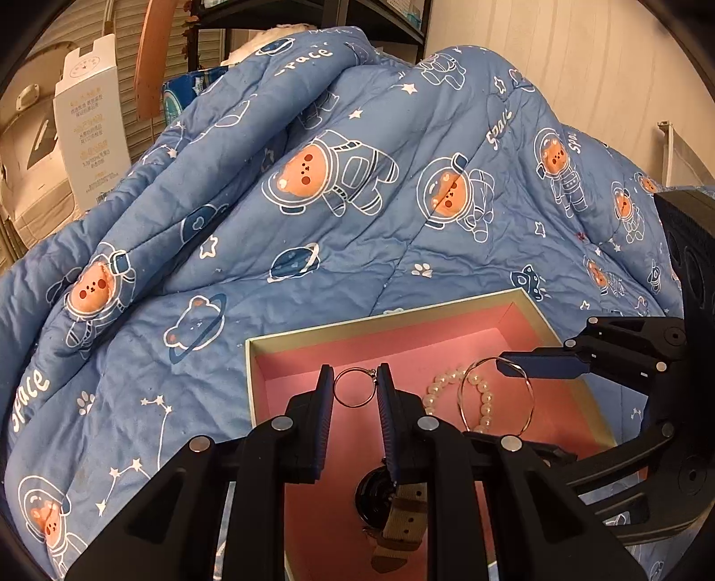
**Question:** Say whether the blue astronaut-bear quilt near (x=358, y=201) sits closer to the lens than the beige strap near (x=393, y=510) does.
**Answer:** no

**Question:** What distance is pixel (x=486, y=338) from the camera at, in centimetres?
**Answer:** 21.2 centimetres

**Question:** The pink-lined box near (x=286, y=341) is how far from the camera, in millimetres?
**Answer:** 147 millimetres

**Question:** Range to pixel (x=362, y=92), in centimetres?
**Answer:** 23.3 centimetres

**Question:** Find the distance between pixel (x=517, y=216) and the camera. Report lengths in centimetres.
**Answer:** 29.0 centimetres

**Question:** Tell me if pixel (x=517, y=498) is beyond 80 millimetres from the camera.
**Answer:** no

